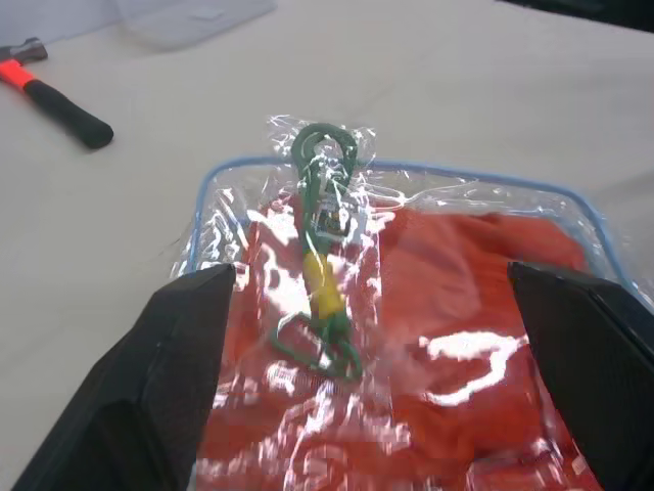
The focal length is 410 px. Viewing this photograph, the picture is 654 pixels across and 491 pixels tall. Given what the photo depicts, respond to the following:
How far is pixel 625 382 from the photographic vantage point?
0.207ft

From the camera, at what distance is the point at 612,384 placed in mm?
66

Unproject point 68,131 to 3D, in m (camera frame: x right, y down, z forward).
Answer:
(-0.236, -0.106, 0.363)

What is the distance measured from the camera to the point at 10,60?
17.50 inches

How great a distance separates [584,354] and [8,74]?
56.0 centimetres

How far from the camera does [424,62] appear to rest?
18.28 inches

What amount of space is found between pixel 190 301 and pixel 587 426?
0.075 metres

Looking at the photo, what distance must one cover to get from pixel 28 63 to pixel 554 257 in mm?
564

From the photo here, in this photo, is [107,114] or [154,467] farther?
[107,114]

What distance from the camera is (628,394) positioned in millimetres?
63

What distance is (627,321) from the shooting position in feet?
0.215

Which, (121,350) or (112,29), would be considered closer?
(121,350)

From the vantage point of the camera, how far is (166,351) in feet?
0.204

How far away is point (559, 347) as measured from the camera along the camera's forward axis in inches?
3.13

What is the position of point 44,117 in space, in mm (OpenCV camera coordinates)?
(-269, -124, 378)

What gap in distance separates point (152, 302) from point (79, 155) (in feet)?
1.089

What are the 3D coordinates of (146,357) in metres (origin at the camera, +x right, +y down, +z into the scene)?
(-0.027, 0.017, 0.060)

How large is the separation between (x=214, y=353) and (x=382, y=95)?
0.380 metres

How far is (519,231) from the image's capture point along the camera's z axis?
0.229m

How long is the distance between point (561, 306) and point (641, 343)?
0.018 meters

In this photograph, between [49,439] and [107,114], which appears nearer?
[49,439]
